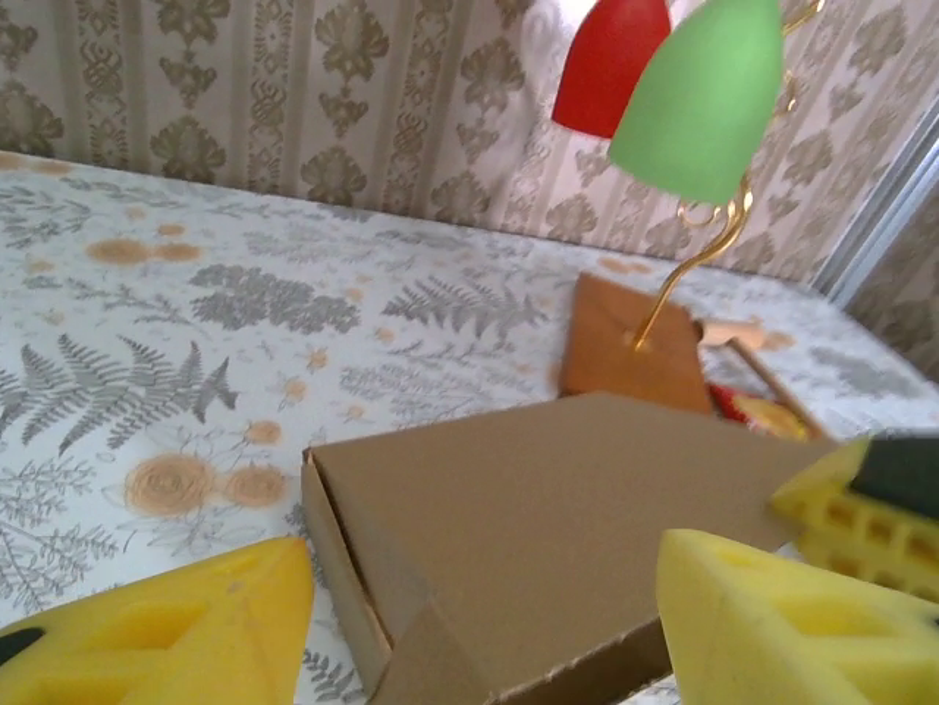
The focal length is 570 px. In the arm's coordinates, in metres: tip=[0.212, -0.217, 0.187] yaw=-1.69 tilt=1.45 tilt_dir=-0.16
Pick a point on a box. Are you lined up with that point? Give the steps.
Box: pixel (558, 507)
Where the gripper would land if lowered vertically: below the image
Error right in the image ≈ 0.051 m
Error up in the image ≈ 0.086 m
Image right, in the arm's axes = (cos(yaw), sin(yaw)) = (cos(-1.69), sin(-1.69)) = (-0.119, -0.993)
Image up, in the arm's axes = (-sin(yaw), cos(yaw)) = (0.993, -0.119)
Move = error right × image right + error up × image up = 0.051 × (-0.119, -0.993) + 0.086 × (0.993, -0.119) = (0.079, -0.061) m
Goal = tip + move = (0.212, -0.217) + (0.079, -0.061) = (0.291, -0.278) m
Length of the move = √(0.079² + (-0.061)²) = 0.100 m
Lined up (within 0.02 m)? 0.100 ≥ 0.02, so no
